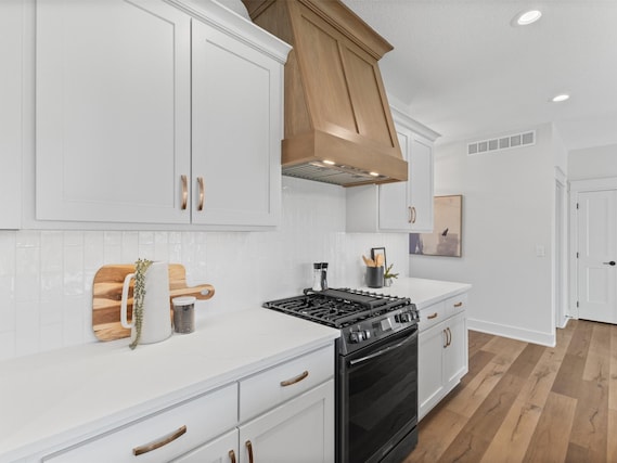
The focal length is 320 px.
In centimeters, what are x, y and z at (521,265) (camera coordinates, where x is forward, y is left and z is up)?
(400, -268, -42)

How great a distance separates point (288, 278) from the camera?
2.16m

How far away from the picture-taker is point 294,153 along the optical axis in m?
1.60

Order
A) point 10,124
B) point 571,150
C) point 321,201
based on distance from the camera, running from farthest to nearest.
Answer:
point 571,150, point 321,201, point 10,124

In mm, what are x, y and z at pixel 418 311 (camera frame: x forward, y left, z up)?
(2029, -700, -511)

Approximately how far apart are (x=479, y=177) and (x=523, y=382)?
2599mm

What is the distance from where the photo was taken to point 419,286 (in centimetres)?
271

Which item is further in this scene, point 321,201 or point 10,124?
point 321,201

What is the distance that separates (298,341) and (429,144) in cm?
237

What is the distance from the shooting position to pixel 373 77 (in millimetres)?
2187

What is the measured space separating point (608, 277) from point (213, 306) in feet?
18.7

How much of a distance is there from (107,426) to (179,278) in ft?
2.65

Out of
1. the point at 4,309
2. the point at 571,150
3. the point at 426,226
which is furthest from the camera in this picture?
the point at 571,150

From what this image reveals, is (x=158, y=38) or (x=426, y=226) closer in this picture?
(x=158, y=38)

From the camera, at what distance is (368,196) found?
8.02ft

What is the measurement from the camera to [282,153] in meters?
1.66

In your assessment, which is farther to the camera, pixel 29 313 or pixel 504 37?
pixel 504 37

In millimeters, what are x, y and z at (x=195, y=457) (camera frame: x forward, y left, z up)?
(996, 350, -701)

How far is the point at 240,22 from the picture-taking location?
1.44 meters

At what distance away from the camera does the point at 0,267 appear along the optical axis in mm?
1159

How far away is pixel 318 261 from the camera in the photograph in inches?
93.4

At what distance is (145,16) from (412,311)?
1948mm

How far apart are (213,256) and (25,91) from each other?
1020mm
